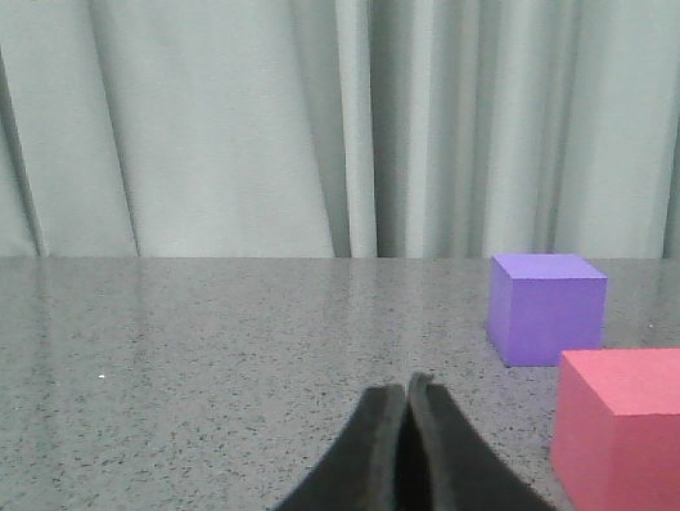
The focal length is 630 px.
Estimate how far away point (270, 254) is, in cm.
65.9
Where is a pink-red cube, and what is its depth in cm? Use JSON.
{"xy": [660, 444], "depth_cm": 23.6}
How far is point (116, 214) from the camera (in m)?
0.63
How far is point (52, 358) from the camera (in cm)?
40.8
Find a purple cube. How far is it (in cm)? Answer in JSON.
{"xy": [546, 308], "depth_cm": 39.7}
